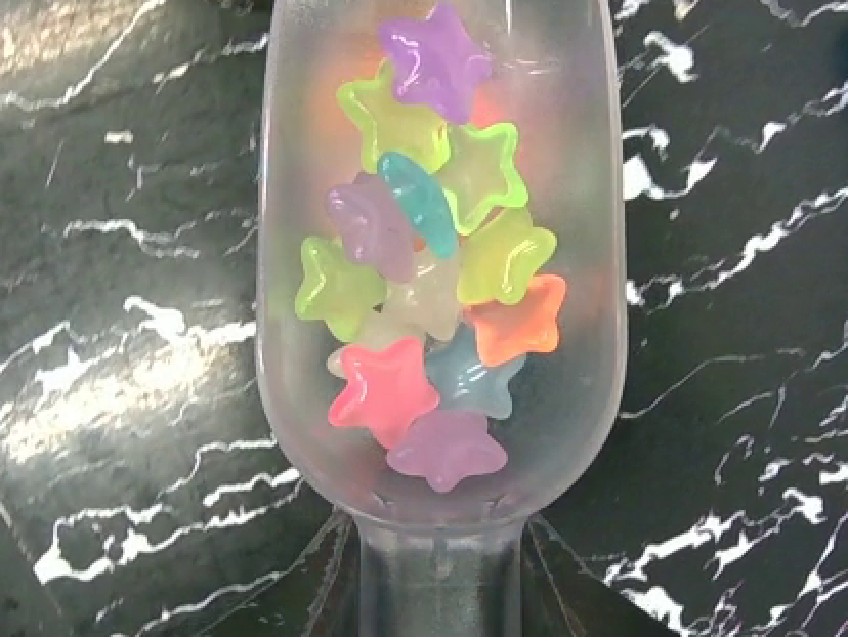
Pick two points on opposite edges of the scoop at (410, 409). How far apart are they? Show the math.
Real size ≈ 5.5 cm
Endpoints: (267, 409), (615, 409)
Size in the image = 615 - 267 = 348 px
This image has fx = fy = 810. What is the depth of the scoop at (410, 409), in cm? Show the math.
Distance = focal length × real size / size in the image = 810 × 5.5 / 348 = 12.8 cm
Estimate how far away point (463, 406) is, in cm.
12.1
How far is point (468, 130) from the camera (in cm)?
12.1
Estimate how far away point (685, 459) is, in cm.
32.5
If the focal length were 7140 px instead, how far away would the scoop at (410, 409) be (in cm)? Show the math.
Distance = focal length × real size / size in the image = 7140 × 5.5 / 348 = 112.8 cm
